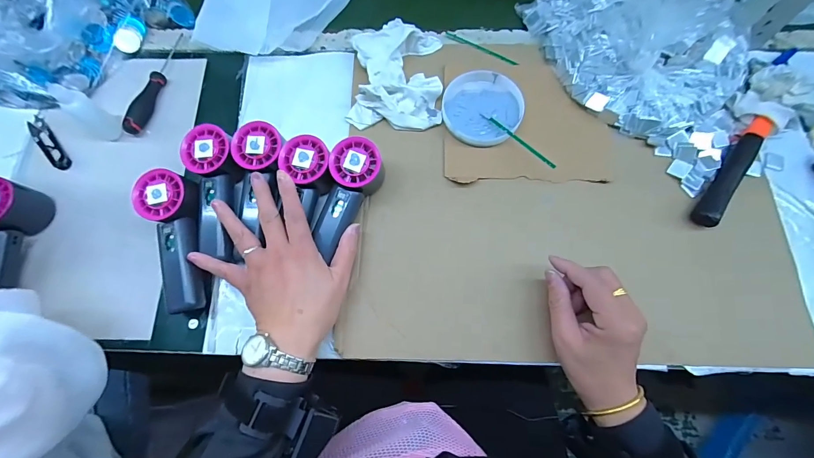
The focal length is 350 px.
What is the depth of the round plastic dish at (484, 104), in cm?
44.5
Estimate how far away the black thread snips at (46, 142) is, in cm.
45.7
